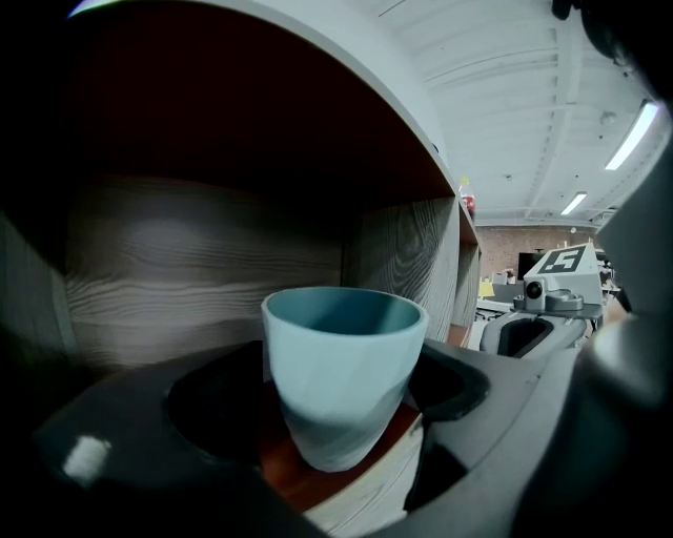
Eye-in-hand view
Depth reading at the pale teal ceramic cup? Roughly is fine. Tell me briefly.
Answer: Close to 0.05 m.
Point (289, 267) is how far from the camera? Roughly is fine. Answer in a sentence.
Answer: It's about 0.16 m away.
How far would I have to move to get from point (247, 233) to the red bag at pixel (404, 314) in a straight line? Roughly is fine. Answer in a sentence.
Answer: I don't see a red bag.
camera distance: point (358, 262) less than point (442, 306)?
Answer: No
